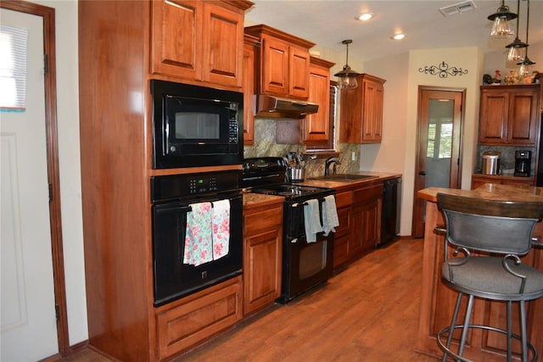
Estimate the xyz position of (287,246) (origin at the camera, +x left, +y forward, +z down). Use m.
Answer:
(-0.13, 3.24, 0.54)

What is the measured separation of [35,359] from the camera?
2.40 meters

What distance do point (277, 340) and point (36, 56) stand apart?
2365mm

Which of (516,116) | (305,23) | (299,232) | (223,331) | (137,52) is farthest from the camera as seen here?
(516,116)

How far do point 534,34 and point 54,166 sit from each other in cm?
568

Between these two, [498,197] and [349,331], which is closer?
[498,197]

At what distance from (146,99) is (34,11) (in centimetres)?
87

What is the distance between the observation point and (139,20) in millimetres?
2113

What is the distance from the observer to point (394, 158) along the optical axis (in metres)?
5.71

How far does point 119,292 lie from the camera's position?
2391mm

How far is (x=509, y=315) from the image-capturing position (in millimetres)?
1963

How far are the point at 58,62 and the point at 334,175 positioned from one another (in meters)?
3.66

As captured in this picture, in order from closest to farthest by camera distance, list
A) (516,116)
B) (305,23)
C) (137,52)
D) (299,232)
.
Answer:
(137,52)
(299,232)
(305,23)
(516,116)

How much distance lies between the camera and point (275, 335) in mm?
2834

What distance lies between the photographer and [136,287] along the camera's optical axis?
228 centimetres

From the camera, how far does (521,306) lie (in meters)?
1.93

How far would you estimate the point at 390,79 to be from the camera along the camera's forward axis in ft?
18.7

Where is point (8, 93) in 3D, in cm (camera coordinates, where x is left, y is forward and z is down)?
(145, 216, -48)

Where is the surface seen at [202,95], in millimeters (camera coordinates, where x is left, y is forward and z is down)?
(423, 2406, -525)

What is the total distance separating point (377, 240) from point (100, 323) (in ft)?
11.6

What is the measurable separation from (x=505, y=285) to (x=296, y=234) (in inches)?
67.4

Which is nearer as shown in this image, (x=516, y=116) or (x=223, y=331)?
(x=223, y=331)

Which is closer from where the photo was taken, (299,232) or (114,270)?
(114,270)
